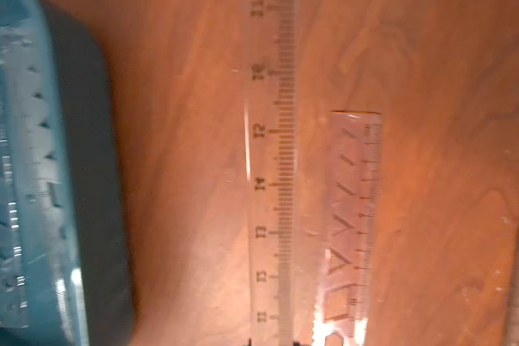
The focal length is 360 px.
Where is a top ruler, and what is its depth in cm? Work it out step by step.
Pixel: (338, 325)
Opposite edges: (321, 274), (370, 277)
Apparent span = sqrt((370 - 321)^2 + (277 - 274)^2) = 49 px
Real span: about 2.9 cm
Depth = focal length * real span / apparent span = 360 * 2.9 / 49 = 21.3 cm
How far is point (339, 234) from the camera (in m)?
0.212
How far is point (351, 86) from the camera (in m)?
0.203
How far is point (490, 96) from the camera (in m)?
0.193
